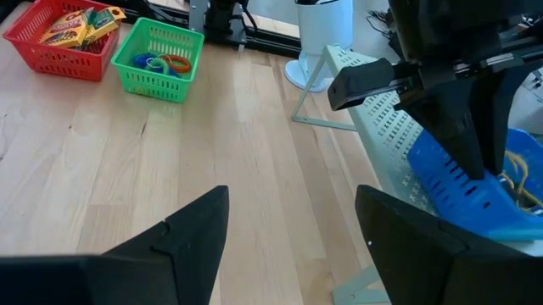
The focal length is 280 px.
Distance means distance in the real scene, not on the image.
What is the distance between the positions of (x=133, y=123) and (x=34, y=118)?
115 mm

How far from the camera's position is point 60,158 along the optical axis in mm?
329

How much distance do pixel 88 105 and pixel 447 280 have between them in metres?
0.457

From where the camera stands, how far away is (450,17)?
17.7 cm

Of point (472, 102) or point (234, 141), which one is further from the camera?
point (234, 141)

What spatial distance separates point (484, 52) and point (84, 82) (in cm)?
48.8

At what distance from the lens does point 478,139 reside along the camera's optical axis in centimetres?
20.7

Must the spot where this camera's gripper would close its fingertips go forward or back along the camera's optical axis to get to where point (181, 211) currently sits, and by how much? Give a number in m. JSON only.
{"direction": "back", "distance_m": 0.029}

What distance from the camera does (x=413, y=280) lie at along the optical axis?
0.072 metres

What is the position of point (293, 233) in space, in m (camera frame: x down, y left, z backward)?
(0.110, -0.031, -0.365)

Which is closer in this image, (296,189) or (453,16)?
(453,16)

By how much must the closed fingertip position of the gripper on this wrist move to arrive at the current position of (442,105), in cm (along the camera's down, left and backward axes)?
(-5.0, -10.9, -8.2)

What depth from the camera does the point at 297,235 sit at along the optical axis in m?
0.364

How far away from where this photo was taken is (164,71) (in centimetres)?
43.2

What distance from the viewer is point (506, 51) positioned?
188mm

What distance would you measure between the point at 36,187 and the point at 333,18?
19.42 inches

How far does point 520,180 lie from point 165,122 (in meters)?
0.430

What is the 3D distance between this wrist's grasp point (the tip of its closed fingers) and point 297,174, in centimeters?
32.8

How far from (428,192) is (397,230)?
213 millimetres

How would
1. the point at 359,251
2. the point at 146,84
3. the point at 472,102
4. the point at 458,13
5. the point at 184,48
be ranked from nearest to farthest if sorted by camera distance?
the point at 458,13 → the point at 472,102 → the point at 359,251 → the point at 146,84 → the point at 184,48

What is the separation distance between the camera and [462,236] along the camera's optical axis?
0.065 meters

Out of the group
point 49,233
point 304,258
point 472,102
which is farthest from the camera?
point 304,258

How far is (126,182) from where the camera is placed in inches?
13.23

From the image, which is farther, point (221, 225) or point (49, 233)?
point (49, 233)

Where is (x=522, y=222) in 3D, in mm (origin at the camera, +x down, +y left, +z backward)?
(49, -171, -186)

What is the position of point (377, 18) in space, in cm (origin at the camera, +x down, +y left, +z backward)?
(-189.1, -152.1, -390.4)

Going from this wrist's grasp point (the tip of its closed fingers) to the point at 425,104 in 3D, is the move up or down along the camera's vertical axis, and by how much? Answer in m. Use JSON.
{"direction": "up", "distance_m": 0.054}
